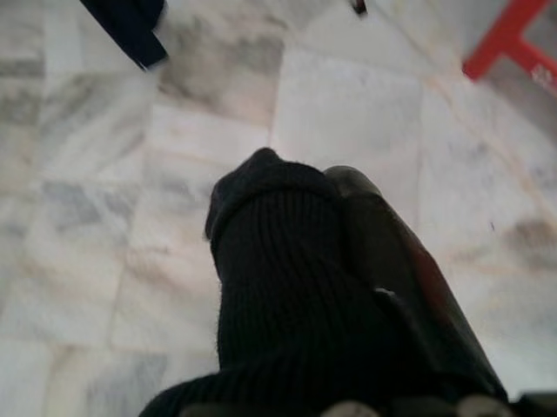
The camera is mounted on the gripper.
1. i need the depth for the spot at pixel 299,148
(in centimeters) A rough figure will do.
Approximately 77 centimeters.
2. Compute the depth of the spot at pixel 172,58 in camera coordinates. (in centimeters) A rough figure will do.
Approximately 90 centimeters.
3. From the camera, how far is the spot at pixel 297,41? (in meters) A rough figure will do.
Approximately 0.85 meters.
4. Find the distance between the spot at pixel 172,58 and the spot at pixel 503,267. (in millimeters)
Approximately 900 millimeters.
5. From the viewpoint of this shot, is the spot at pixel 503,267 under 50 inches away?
Yes.
